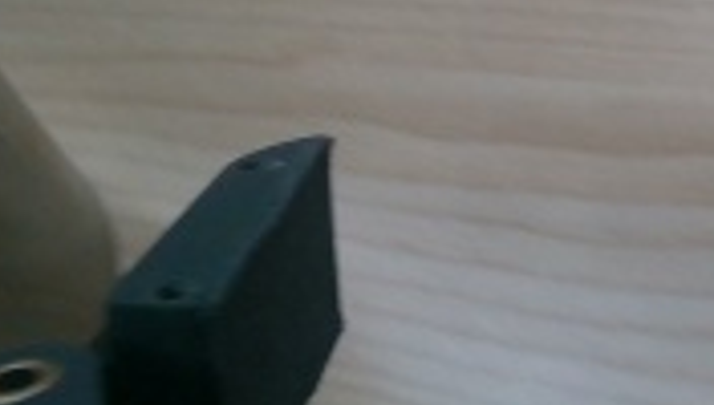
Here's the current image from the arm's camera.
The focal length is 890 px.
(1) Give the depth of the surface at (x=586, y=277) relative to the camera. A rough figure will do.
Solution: 17 centimeters from the camera.
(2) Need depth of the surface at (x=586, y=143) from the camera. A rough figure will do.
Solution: 18 centimeters from the camera.
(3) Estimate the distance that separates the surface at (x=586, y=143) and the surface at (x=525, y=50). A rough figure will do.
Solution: That's roughly 3 centimeters.
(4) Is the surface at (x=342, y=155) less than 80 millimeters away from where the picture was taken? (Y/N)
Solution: N
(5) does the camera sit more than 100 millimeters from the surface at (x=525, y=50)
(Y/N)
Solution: Y
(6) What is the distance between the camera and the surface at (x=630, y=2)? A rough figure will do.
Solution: I'd estimate 20 centimeters.
